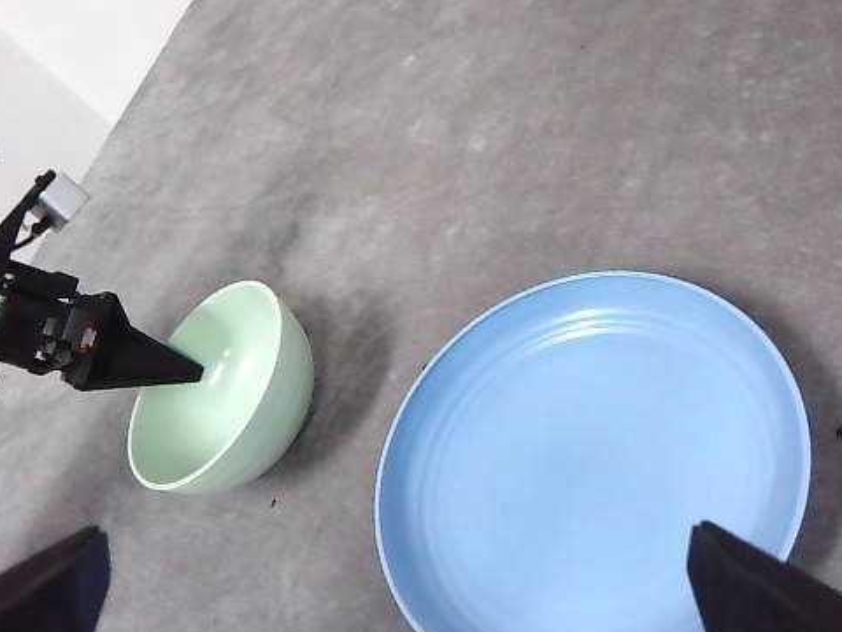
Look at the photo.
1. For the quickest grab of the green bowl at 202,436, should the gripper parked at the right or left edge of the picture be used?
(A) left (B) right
A
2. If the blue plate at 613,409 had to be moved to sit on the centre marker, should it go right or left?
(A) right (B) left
B
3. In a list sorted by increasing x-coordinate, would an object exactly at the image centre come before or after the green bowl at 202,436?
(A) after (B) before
A
